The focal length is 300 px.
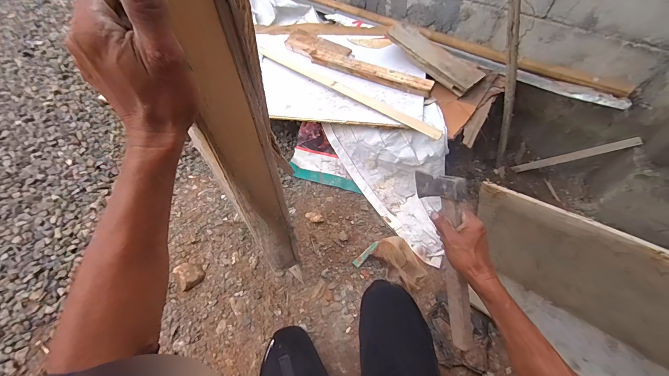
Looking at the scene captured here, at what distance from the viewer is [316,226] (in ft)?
3.662

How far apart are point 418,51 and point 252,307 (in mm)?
1173

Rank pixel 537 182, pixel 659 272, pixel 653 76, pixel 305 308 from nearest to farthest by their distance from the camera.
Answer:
1. pixel 659 272
2. pixel 305 308
3. pixel 653 76
4. pixel 537 182

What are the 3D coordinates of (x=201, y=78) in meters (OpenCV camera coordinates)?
(-0.120, -0.099, 0.273)

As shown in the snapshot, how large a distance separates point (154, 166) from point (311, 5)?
172.7cm

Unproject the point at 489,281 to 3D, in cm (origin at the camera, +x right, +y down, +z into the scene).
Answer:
(23.2, 14.0, 45.2)

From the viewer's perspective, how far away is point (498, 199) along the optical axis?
81.8 cm

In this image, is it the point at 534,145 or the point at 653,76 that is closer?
the point at 653,76

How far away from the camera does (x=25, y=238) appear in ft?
3.613

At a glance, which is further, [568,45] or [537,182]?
[537,182]

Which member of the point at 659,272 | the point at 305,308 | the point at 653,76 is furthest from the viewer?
the point at 653,76

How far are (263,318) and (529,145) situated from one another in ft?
5.102

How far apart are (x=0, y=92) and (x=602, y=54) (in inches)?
100.37

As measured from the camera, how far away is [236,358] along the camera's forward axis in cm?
85.9

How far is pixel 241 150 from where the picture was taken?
369mm

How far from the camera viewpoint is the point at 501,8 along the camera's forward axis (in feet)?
4.161

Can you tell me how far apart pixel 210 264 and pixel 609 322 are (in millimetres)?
1167

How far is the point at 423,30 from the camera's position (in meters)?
1.459

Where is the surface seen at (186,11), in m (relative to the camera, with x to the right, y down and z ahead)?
(-0.113, -0.135, 0.229)

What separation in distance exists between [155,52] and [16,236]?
1393 mm

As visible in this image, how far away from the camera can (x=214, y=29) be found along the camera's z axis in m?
0.254

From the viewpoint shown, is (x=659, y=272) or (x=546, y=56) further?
(x=546, y=56)

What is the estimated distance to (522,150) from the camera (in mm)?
1640
